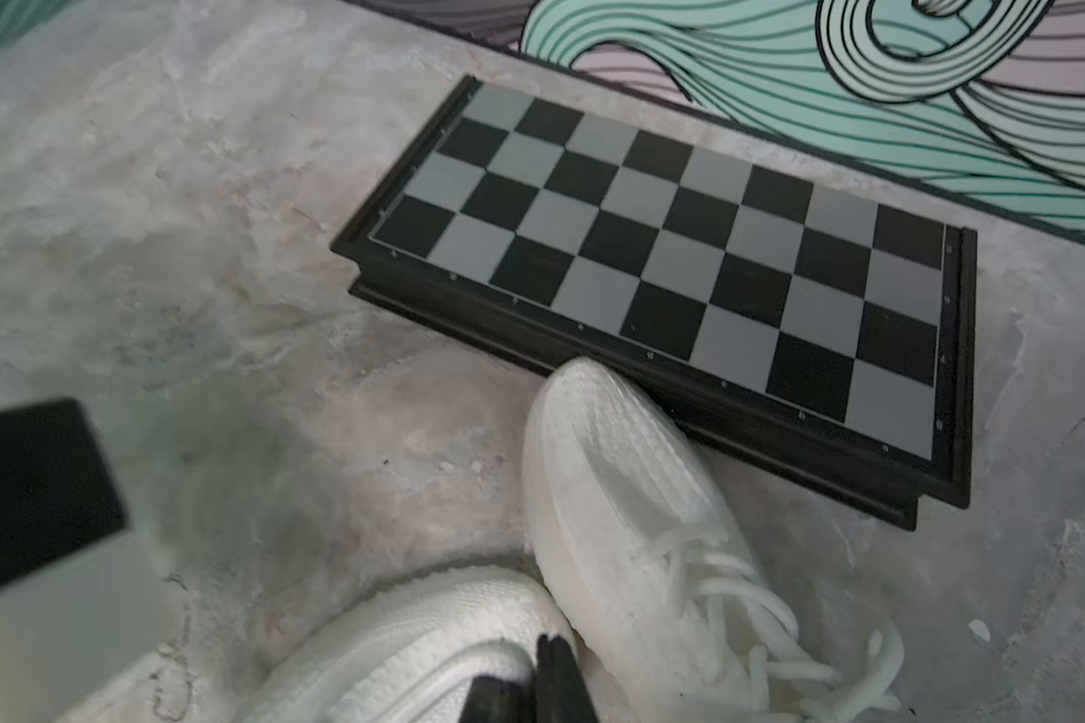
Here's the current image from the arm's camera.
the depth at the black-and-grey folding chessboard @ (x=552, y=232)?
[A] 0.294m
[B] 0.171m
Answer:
[A]
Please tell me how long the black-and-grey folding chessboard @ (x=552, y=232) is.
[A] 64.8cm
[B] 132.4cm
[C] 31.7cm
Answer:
[C]
